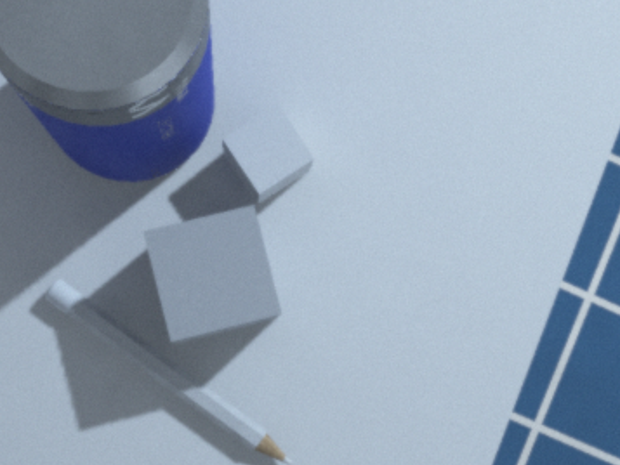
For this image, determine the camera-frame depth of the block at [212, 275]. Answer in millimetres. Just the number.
356
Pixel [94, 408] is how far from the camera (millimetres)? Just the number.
387
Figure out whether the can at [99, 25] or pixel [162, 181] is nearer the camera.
can at [99, 25]
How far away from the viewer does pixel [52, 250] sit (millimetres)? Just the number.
393
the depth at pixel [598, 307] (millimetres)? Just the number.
409
